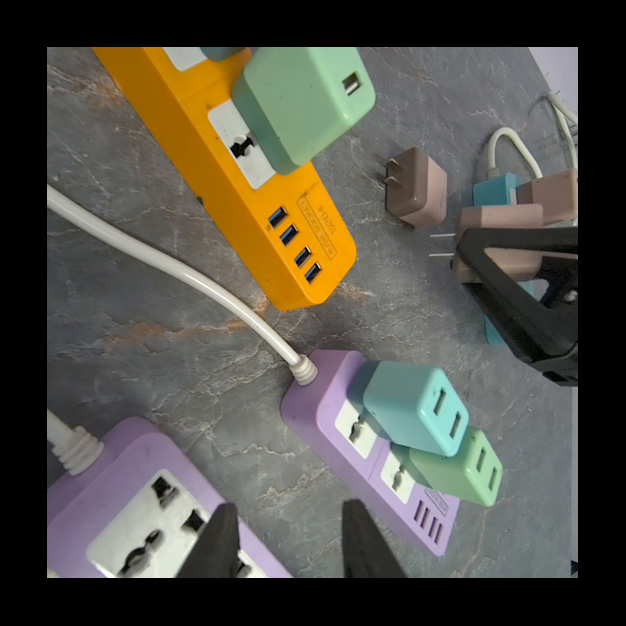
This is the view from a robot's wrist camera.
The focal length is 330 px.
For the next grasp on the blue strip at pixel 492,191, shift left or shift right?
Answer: Right
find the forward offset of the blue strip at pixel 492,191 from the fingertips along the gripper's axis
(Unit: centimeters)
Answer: 29.1 cm
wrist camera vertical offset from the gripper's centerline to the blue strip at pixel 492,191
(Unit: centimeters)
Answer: 6.0 cm up
